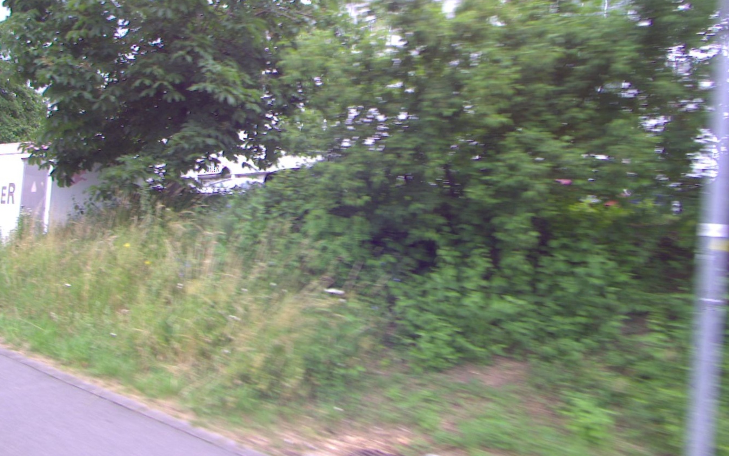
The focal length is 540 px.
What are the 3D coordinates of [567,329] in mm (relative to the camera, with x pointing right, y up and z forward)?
(1918, -936, 5295)

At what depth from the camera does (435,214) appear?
22.0ft

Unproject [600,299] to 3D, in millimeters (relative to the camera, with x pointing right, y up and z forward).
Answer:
(2199, -647, 5273)

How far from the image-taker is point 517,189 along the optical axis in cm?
556

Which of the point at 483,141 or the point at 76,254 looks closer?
the point at 483,141

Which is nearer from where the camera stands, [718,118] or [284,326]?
[718,118]

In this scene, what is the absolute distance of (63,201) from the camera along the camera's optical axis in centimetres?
1137

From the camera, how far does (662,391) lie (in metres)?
4.39

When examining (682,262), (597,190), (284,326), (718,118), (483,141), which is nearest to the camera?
(718,118)

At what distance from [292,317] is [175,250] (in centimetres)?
316

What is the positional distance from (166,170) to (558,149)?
6.03m

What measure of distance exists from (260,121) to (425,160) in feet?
14.2

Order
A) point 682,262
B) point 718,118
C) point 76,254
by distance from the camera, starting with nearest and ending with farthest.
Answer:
point 718,118 → point 682,262 → point 76,254

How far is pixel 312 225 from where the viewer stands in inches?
241

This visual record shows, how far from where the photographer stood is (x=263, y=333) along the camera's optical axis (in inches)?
200

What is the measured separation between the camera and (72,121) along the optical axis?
8.15m

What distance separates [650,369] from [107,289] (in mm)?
5772

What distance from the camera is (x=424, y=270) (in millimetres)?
6561

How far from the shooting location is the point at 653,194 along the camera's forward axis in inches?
207

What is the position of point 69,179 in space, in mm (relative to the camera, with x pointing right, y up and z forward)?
(-5878, 938, 10214)

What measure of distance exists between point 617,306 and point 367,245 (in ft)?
8.40

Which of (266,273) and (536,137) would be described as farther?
(266,273)

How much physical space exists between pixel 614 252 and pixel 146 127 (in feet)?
25.6
